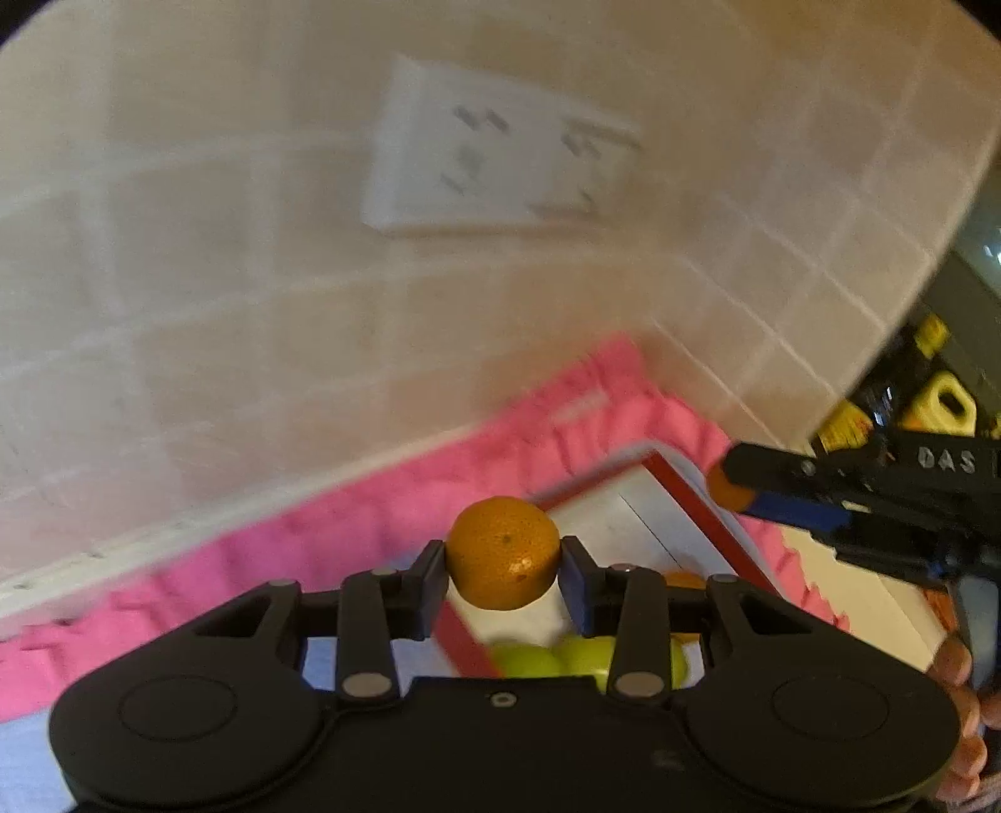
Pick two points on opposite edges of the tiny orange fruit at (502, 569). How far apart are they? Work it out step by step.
Real size ≈ 3.4 cm
Opposite edges: (502, 496), (502, 610)
Size in the image = 610 - 496 = 114 px
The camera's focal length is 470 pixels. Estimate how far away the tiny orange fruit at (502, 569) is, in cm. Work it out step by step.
Depth = focal length × real size / size in the image = 470 × 3.4 / 114 = 14.0 cm
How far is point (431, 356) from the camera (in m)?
0.305
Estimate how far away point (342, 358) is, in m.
0.256
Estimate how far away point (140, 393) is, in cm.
18.0
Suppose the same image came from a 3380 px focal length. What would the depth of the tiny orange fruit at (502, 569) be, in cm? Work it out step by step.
Depth = focal length × real size / size in the image = 3380 × 3.4 / 114 = 100.8 cm
